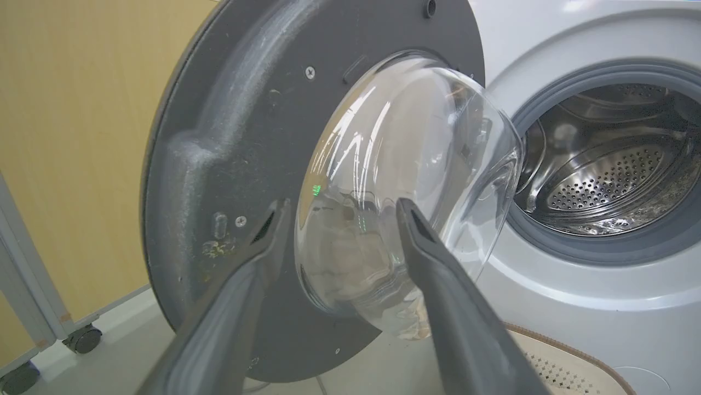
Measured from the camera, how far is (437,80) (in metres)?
0.23

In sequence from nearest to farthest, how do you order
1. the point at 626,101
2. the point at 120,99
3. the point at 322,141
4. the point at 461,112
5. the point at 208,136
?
1. the point at 208,136
2. the point at 322,141
3. the point at 461,112
4. the point at 120,99
5. the point at 626,101

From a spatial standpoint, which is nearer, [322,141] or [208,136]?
[208,136]

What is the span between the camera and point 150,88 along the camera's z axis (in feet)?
1.81

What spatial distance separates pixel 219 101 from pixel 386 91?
0.12 metres

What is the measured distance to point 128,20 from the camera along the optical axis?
484 millimetres

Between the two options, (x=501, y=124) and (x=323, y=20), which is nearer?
(x=323, y=20)

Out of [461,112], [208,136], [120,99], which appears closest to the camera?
[208,136]

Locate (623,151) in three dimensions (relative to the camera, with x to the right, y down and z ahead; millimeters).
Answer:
(723, -107, 664)

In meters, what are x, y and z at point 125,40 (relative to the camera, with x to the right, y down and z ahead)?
(-0.427, -0.291, 0.489)

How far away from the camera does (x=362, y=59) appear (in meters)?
0.20

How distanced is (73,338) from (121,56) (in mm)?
628

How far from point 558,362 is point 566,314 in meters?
0.10

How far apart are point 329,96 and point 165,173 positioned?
11.2 cm

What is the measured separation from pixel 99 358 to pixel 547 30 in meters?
1.09

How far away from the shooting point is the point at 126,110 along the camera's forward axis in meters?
0.53

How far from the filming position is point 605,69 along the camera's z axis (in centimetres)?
37.3

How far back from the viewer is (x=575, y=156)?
724 millimetres

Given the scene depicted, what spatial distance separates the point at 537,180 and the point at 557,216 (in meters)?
0.13

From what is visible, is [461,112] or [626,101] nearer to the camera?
[461,112]

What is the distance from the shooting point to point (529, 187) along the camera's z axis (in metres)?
0.81

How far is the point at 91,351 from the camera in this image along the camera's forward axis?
1.967ft

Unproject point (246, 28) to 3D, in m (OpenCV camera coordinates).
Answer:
(-0.059, -0.095, 0.152)
